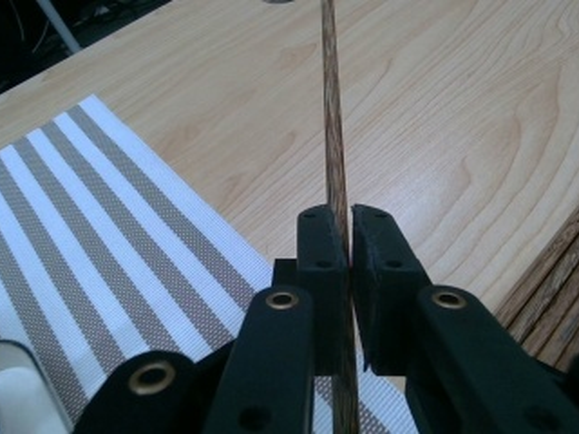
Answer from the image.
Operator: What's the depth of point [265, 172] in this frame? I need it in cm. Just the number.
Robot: 24.5
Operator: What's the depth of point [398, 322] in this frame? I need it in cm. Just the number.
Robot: 7.8
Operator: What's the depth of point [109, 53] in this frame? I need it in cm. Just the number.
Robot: 35.3
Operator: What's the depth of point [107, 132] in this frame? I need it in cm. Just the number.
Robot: 29.1
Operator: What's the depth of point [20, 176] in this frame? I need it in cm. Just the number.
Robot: 28.0
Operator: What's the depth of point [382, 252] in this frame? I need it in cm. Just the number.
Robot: 8.3
